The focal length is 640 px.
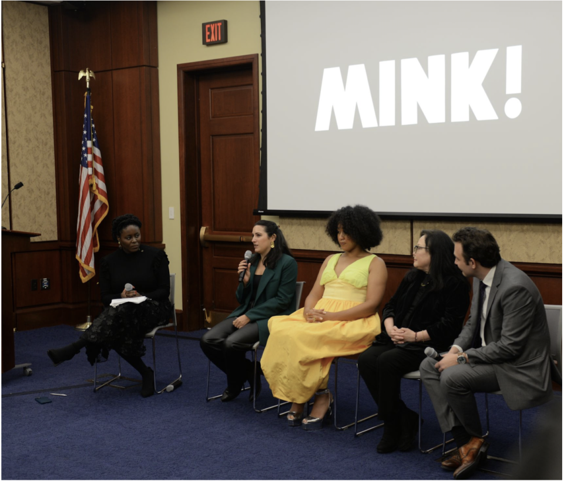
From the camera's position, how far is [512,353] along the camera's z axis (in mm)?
2910

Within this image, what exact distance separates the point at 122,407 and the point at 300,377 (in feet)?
4.15

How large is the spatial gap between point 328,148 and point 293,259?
1.33 m

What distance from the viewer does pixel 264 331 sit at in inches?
159

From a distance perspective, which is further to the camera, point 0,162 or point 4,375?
point 0,162

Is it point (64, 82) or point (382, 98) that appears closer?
point (382, 98)

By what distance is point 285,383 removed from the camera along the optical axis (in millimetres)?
3635

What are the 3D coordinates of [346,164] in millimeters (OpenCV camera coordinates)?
(512, -602, 5082)

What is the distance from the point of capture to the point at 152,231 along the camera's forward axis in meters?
6.38

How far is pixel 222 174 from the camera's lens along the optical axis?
6.17m

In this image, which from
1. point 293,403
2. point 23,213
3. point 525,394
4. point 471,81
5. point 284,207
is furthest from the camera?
point 23,213

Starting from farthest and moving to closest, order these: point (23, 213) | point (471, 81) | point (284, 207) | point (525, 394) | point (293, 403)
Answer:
point (23, 213) > point (284, 207) > point (471, 81) > point (293, 403) > point (525, 394)

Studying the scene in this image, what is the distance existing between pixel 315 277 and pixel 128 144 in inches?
97.7

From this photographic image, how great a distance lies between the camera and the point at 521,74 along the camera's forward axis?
13.8ft

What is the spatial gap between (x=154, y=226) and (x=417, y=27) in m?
3.17

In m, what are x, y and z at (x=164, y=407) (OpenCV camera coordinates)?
(-0.75, 1.06, 4.08)

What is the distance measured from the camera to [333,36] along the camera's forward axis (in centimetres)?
507

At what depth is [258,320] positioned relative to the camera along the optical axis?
4.11 meters

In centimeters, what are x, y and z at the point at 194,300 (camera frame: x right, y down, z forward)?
(-87, 60, 638)

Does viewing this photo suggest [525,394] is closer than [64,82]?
Yes

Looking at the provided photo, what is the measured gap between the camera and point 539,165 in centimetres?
419

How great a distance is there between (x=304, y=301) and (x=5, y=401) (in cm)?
244

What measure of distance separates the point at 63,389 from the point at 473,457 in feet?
9.29
